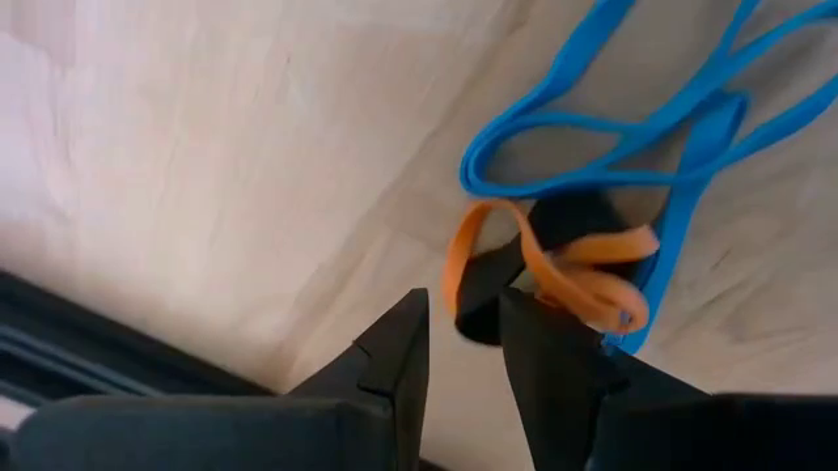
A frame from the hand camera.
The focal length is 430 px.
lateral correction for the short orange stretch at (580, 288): right
